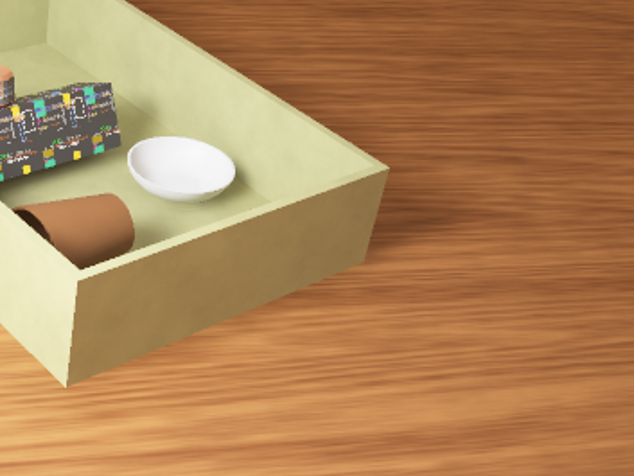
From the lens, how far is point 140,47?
148.5 cm

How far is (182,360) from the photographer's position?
1.131 m

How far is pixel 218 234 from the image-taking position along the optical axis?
1.112 metres

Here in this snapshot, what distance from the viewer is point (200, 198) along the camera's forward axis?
1.329 m

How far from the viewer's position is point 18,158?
1280mm

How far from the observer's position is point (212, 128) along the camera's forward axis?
1.432 meters

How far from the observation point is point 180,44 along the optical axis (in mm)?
1431
